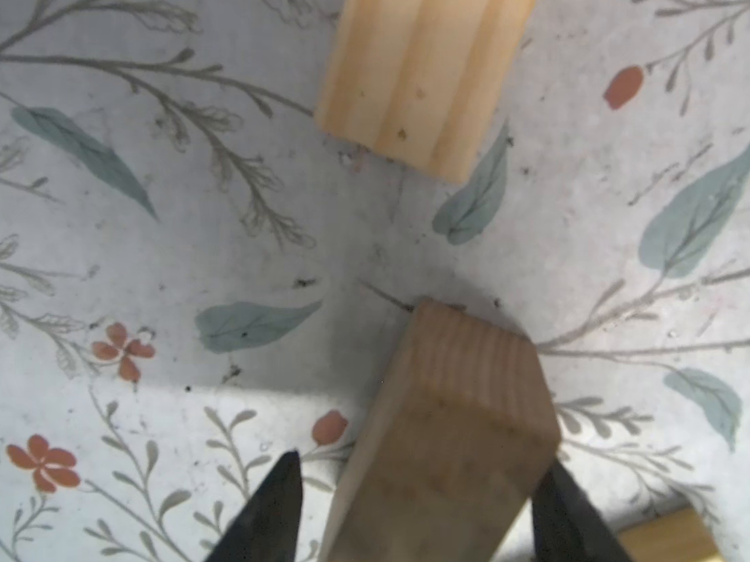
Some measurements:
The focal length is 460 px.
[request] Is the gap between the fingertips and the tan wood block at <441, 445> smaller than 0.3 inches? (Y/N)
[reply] N
